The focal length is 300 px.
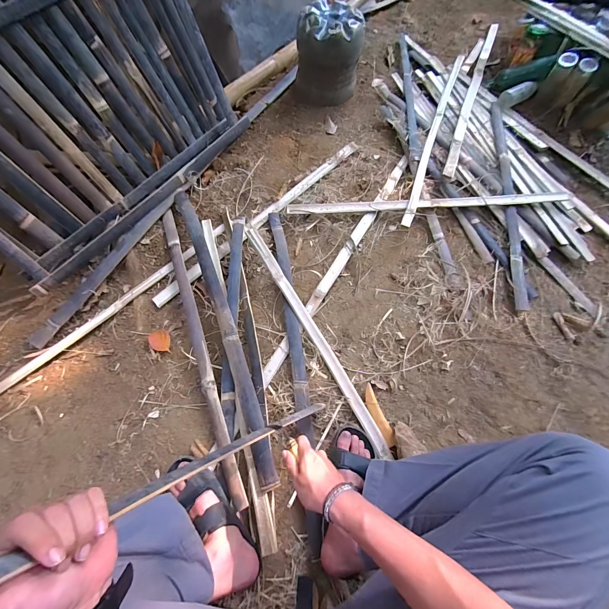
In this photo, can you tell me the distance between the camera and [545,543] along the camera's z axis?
0.349m

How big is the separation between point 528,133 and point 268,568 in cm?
155.1

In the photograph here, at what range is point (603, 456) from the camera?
0.364 metres

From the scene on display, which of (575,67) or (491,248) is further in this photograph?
(575,67)

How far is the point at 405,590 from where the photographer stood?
339mm

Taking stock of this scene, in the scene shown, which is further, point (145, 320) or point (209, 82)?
point (209, 82)

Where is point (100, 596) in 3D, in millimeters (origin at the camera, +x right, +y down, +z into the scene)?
(-182, 261, 268)

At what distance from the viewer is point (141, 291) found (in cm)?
89.7

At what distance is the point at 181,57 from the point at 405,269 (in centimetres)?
96.6

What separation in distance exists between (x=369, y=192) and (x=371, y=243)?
0.737 feet

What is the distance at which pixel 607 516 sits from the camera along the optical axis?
33.6 cm

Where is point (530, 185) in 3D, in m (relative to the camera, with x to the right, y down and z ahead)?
(0.762, -0.402, 1.008)

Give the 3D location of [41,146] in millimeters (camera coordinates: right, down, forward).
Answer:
(-706, -424, 805)

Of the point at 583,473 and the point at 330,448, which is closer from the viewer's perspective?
the point at 583,473

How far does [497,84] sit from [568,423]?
1259 millimetres

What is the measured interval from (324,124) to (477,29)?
1059mm

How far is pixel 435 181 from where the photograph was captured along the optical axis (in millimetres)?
1038

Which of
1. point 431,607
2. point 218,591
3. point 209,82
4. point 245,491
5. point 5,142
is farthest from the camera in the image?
point 209,82

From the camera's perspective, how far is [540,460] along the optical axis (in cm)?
39.0

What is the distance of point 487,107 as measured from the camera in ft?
3.807

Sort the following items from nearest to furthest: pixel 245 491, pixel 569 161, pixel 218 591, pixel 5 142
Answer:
pixel 218 591 < pixel 245 491 < pixel 5 142 < pixel 569 161

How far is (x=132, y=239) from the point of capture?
0.935 meters

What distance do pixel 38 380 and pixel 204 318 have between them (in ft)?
1.502
